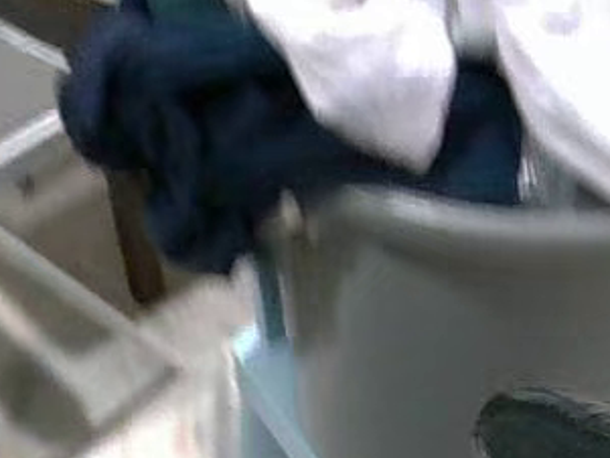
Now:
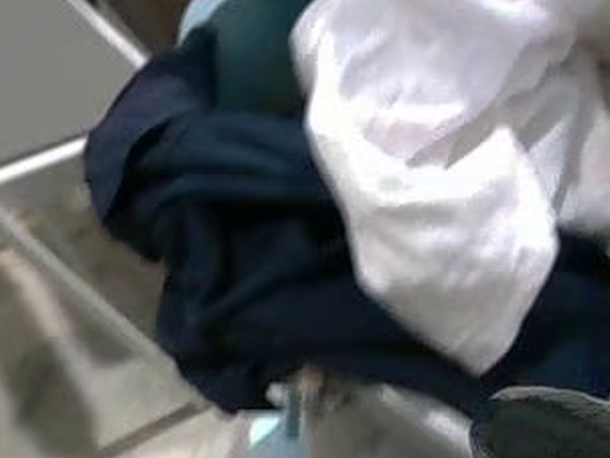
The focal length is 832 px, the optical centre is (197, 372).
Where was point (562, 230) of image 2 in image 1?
[455, 44]
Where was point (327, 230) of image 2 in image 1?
[277, 85]
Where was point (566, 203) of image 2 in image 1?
[454, 26]
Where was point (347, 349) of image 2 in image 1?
[315, 169]
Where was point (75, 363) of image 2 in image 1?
[52, 360]
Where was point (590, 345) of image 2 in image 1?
[497, 127]
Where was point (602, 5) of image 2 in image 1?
out of view
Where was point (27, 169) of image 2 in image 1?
out of view
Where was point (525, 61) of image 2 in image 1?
out of view
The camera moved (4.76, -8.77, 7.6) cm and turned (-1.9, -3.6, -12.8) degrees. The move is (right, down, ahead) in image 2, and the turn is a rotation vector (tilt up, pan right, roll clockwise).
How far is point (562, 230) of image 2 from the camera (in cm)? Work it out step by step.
Same point in image 1: (455, 44)
Lens distortion: small
With the camera's turn undone = (455, 44) rotated by (1.9, 3.6, 12.8) degrees = (589, 77)
Disparity in y = 77 - 230 = -153 px
Pixels from centre = 77 - 372 = -295 px
Depth = (focal length · move down - pixels from centre · move ahead) / disparity = (832 · (-8.77) - (-295) · 7.6) / (-153) = (-7296.64 - (-2242)) / (-153) = -5054.64 / (-153) = 33.0 cm
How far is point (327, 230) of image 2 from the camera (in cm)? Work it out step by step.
Same point in image 1: (277, 85)
Lens distortion: small
With the camera's turn undone = (277, 85) rotated by (1.9, 3.6, 12.8) degrees = (397, 82)
Disparity in y = 82 - 230 = -148 px
Pixels from centre = 82 - 372 = -290 px
Depth = (focal length · move down - pixels from centre · move ahead) / disparity = (832 · (-8.77) - (-290) · 7.6) / (-148) = (-7296.64 - (-2204)) / (-148) = -5092.64 / (-148) = 34.4 cm
